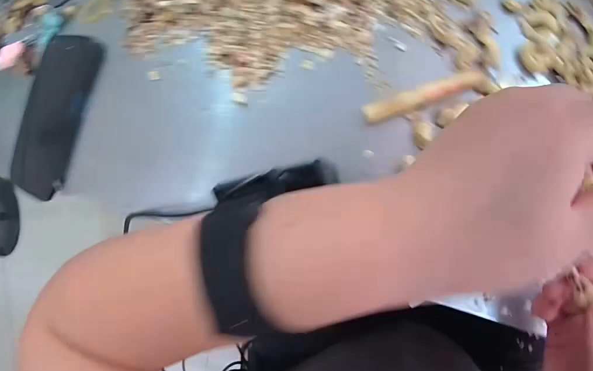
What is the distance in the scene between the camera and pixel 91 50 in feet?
0.946

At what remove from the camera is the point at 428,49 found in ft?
0.787

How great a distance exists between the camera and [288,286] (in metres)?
0.124

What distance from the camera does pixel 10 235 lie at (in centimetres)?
113.6

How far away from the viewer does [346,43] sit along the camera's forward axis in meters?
0.246

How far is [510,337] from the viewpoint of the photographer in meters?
0.324

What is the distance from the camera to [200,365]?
0.953 m
